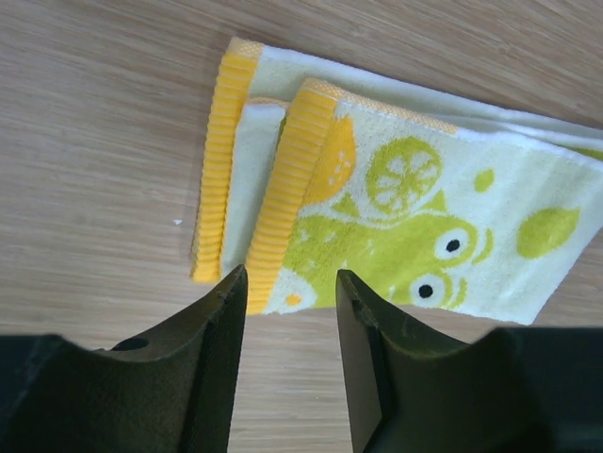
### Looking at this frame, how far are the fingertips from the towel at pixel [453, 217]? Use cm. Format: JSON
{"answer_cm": 11.7}

